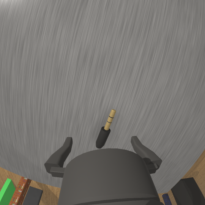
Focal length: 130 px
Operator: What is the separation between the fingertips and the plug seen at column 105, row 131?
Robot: 2.3 centimetres
